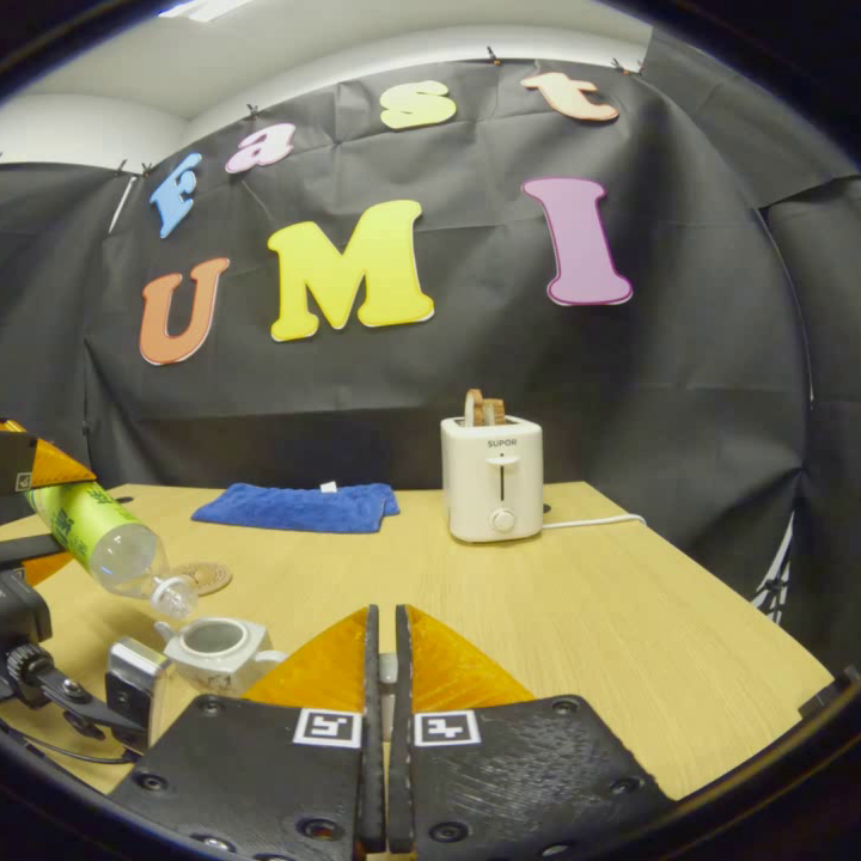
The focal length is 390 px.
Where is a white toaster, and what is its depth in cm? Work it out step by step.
Pixel: (493, 452)
Endpoints: (442, 480), (541, 476)
Apparent span = √((541 − 442)² + (480 − 476)²) = 99 px
True span ≈ 12.8 cm
Depth = focal length × true span / apparent span = 390 × 12.8 / 99 = 50.4 cm
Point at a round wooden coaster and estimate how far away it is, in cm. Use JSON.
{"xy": [212, 575], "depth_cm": 43.0}
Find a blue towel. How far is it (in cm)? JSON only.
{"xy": [349, 510], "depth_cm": 65.7}
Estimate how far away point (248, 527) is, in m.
0.618
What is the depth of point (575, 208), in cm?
51.0
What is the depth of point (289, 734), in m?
0.062
